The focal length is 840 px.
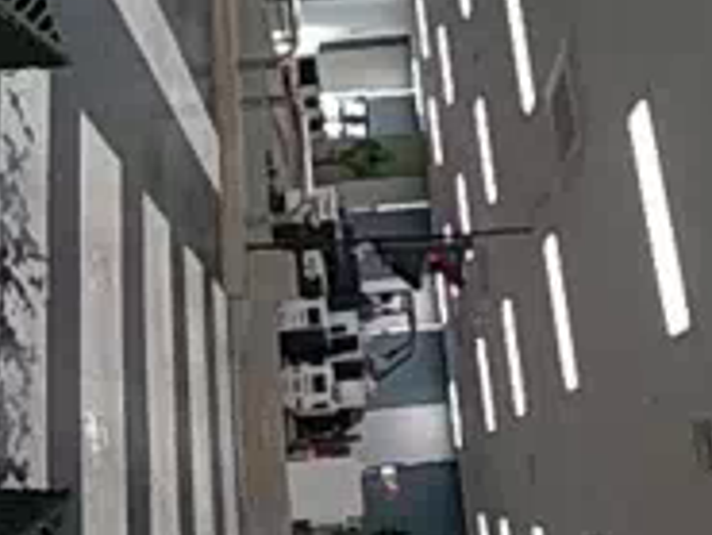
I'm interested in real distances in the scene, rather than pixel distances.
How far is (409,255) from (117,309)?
348.6 centimetres

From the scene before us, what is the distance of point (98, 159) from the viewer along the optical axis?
3636 mm

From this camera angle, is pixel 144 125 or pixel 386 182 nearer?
pixel 144 125

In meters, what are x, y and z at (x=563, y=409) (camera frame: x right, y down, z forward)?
(1.720, 1.180, 6.879)

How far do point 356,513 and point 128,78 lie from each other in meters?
6.092

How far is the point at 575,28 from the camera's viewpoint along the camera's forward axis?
567.9 centimetres

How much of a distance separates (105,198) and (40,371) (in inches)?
45.15

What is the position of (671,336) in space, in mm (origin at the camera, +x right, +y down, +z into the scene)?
(1679, 370, 4413)

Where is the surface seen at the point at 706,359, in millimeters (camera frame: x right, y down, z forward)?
(1685, 446, 3986)

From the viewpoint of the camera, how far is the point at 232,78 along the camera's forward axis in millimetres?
7267

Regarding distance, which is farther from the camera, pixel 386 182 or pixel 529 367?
pixel 386 182

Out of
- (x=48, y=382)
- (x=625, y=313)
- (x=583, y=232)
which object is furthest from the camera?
(x=583, y=232)

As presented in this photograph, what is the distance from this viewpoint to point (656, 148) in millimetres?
4406

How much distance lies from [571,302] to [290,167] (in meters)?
5.506

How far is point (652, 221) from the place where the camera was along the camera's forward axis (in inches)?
176.21

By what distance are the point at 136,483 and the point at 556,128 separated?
412.0 centimetres

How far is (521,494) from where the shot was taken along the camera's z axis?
30.143ft

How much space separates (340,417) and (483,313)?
7.370 ft

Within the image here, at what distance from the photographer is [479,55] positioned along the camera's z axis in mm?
9139

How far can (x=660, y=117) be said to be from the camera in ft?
14.224

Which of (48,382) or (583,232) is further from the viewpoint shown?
(583,232)

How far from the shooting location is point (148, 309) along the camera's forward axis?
13.902 feet

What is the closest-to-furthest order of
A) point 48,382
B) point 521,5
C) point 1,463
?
point 1,463
point 48,382
point 521,5
